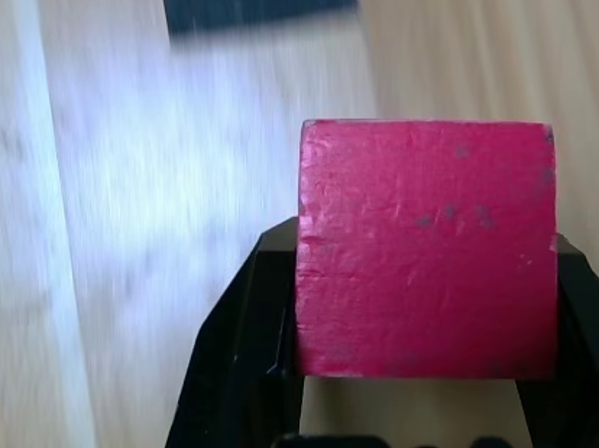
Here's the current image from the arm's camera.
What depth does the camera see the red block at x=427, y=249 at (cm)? The camera is 8.7 centimeters from the red block at x=427, y=249.
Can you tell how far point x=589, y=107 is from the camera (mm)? It's roughly 134 millimeters from the lens.
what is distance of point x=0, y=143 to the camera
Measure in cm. Close to 14.7 centimeters.
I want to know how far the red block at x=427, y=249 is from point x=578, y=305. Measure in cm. roughly 2.5 centimeters
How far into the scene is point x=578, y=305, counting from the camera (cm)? Point x=578, y=305 sits about 8.5 centimeters away.
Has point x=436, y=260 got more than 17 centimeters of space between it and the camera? No.
